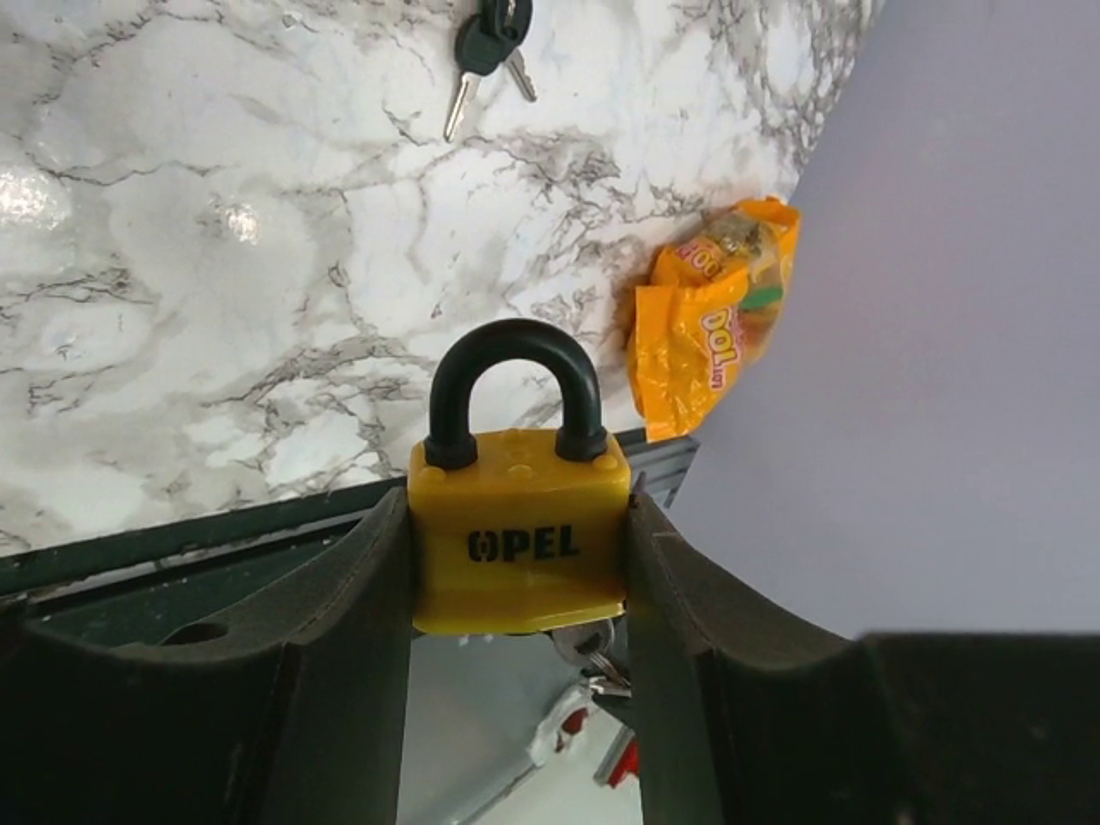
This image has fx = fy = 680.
<question>Using a depth slice that isolates whichever of the yellow OPEL padlock and the thin silver key blade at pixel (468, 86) is nearer, would the slice exclude the thin silver key blade?</question>
<answer>yes</answer>
<question>After applying np.flipud to the image, which would appear higher, the black shackle or the yellow OPEL padlock?</question>
<answer>the yellow OPEL padlock</answer>
<question>A gripper starting at the camera moves straight at a fixed speed. Which of the black shackle or the thin silver key blade takes more time to reach?</question>
<answer>the thin silver key blade</answer>
